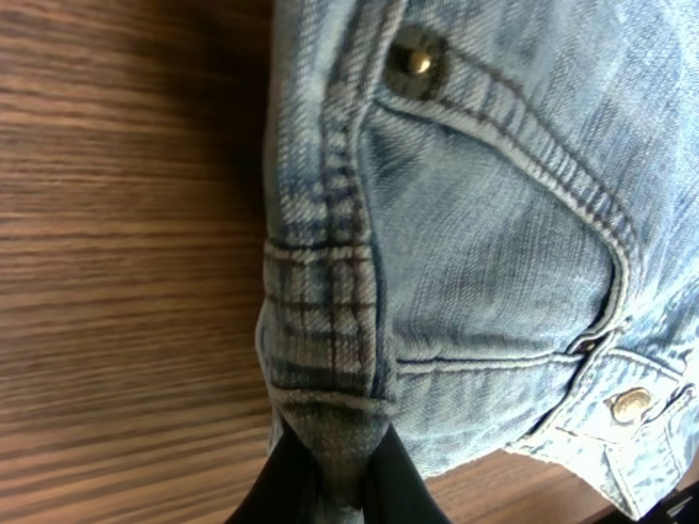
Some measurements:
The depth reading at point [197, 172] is 7.7cm.
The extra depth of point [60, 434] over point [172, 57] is 2.2cm.
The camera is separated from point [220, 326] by 9.4cm.
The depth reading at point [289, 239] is 8.1cm.
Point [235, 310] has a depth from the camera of 9.4cm.
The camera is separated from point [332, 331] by 8.3cm.
